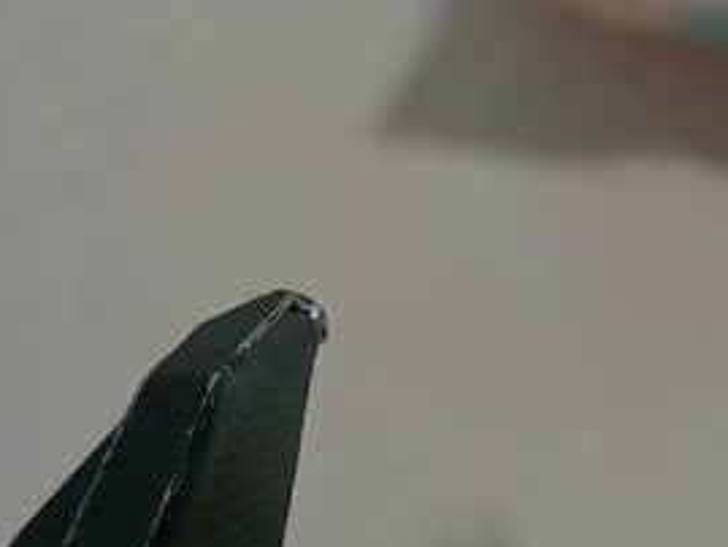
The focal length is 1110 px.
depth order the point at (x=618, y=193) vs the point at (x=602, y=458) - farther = The point at (x=618, y=193).
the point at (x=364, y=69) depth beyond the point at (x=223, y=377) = 0.255 m.
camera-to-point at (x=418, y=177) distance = 0.316 m.
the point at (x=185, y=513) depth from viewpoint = 0.079 m.
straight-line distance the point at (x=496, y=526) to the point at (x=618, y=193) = 0.101 m.
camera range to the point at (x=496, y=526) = 0.258 m.
